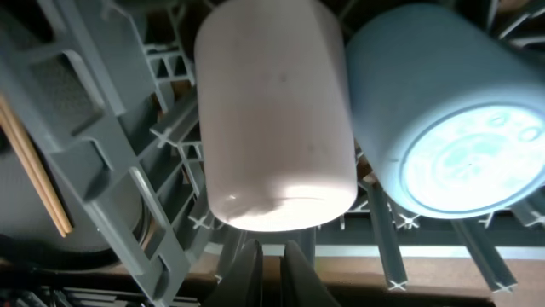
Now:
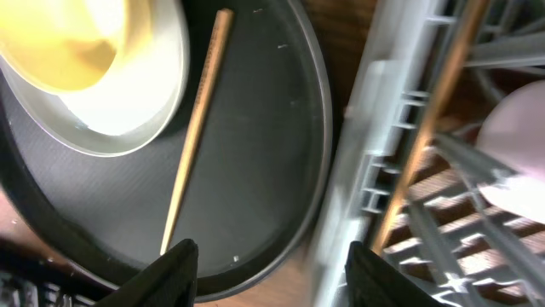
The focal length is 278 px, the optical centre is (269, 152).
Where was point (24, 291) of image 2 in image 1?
[25, 297]
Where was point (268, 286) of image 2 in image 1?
hidden
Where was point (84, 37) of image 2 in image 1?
out of view
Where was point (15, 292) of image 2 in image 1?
[18, 299]
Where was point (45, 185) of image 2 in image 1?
out of view
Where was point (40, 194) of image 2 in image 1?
out of view
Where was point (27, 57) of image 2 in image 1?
out of view
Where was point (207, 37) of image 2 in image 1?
out of view
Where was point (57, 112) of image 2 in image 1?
out of view
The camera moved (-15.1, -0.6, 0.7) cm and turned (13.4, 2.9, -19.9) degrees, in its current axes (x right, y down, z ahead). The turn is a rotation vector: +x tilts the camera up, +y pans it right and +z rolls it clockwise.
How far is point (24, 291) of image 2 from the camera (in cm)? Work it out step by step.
Same point in image 1: (25, 297)
Lens distortion: small
Corrected for the turn = (25, 297) rotated by (-13.4, -2.9, 19.9) degrees = (-90, 282)
Disparity in x = -90 − 24 = -114 px
Pixels from centre = -90 − 269 = -359 px
Depth = (focal length × move right − pixels from centre × move ahead) ÷ disparity = (278 × (-15.1) − (-359) × 0.7) ÷ (-114) = (-4197.8 − (-251.3)) ÷ (-114) = -3946.5 ÷ (-114) = 34.6 cm
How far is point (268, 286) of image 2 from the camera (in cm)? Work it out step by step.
Same point in image 1: hidden, so can't triangulate
Depth ≈ 27.8 cm
